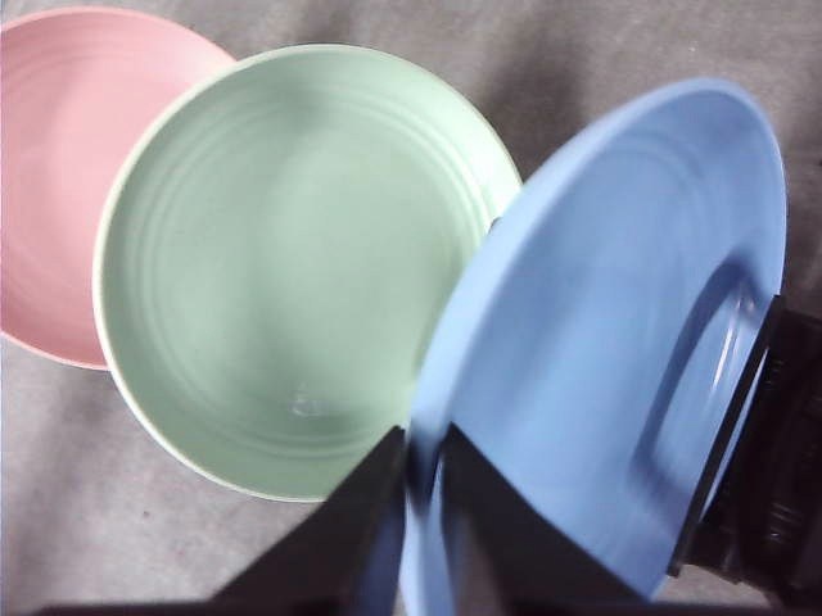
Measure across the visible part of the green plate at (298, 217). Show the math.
True size ≈ 18.7 cm
Opposite edges: (183, 460), (382, 53)
Size in pixels = √((382 - 183)² + (460 - 53)²) = 453 px
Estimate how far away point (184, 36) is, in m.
0.329
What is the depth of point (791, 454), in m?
0.237
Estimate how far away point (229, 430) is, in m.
0.259
